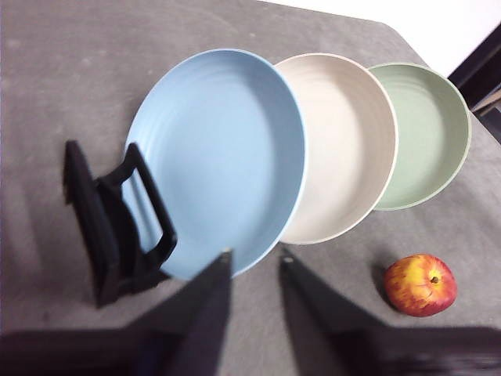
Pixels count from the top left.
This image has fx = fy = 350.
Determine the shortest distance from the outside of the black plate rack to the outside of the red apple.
10.2 inches
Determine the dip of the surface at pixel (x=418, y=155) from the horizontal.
58°
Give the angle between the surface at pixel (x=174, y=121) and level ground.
57°
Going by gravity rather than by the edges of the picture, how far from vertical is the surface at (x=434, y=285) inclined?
59°
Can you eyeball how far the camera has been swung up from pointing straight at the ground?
44°
